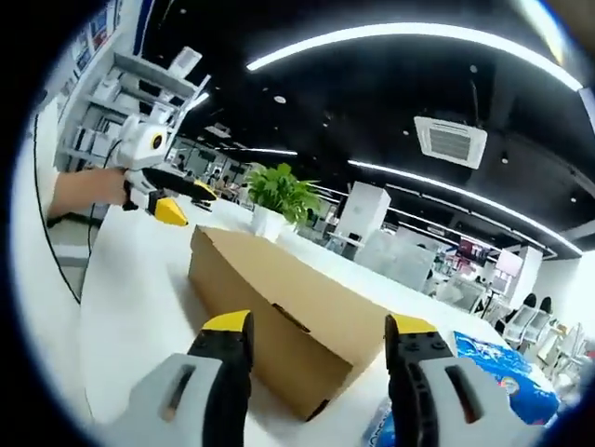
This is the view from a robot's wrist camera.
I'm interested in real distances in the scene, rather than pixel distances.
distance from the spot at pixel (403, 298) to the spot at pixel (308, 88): 3.01 m.
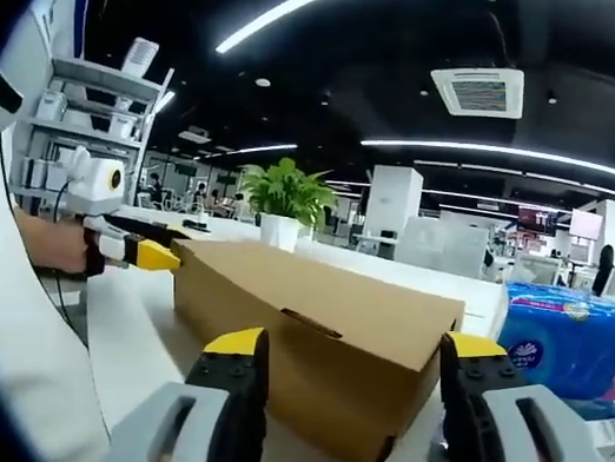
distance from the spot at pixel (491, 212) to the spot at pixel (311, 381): 5.87 m.
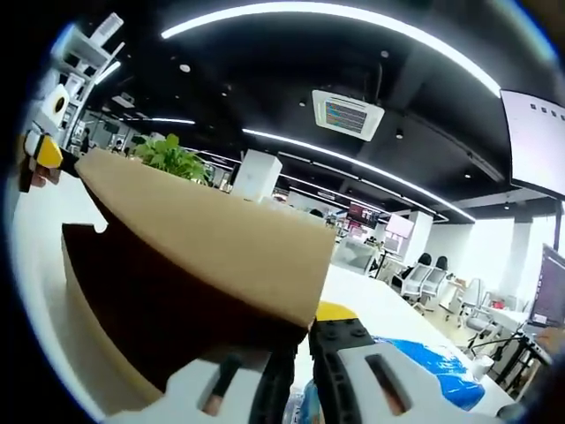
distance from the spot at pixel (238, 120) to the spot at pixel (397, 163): 3.67 m.
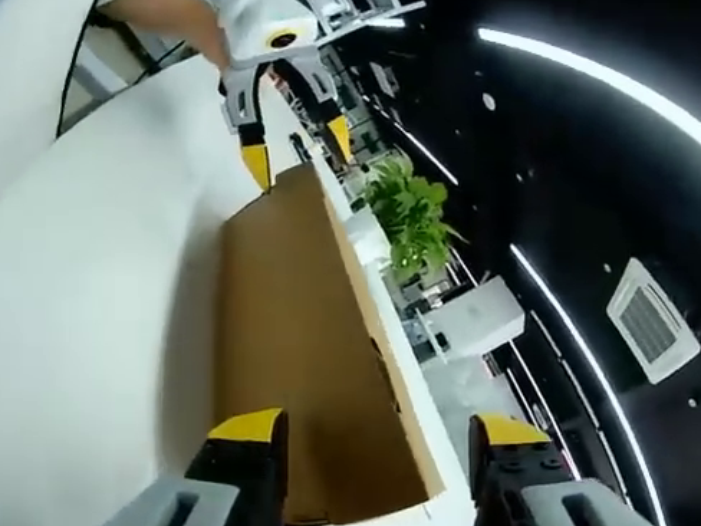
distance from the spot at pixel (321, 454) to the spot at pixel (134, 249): 0.17 m.
